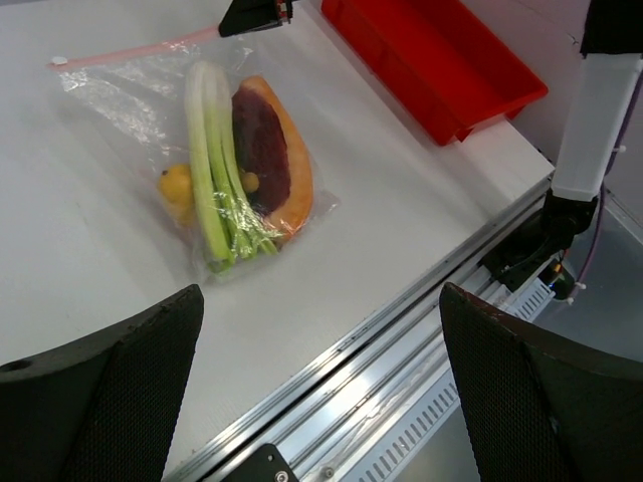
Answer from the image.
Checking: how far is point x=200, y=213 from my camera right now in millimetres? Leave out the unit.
429

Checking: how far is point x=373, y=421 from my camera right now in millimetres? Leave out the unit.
458

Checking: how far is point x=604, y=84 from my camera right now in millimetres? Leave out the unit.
420

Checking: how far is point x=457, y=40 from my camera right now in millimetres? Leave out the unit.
897

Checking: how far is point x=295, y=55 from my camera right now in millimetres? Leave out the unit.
729

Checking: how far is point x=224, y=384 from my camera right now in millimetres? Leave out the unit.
435

